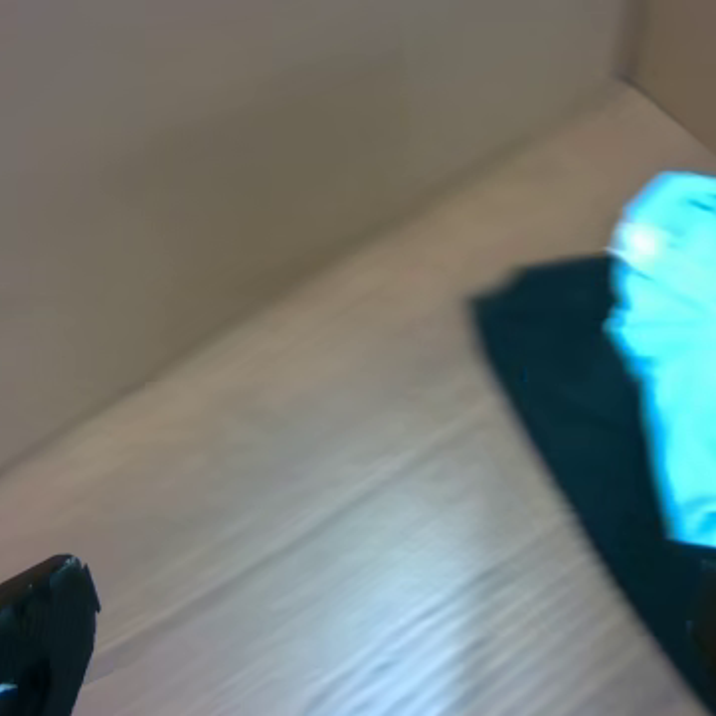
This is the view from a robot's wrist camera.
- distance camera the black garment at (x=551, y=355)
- ~17.5 inches
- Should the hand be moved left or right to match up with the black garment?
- Right
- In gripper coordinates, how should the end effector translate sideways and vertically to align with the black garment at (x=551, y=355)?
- 4.2 inches to the right / 4.5 inches down
